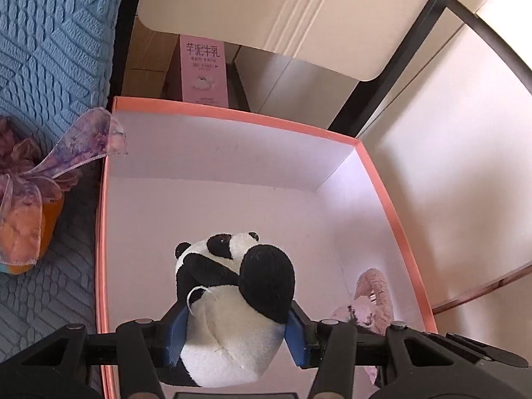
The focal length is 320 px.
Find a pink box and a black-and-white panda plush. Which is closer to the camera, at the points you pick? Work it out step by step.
Pink box: pixel (196, 75), depth ≈ 94.0 cm
Black-and-white panda plush: pixel (236, 285), depth ≈ 13.7 cm
Comparison: 13.7 < 94.0
Answer: black-and-white panda plush
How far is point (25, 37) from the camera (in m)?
0.165
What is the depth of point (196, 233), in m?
0.358
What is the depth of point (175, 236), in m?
0.345
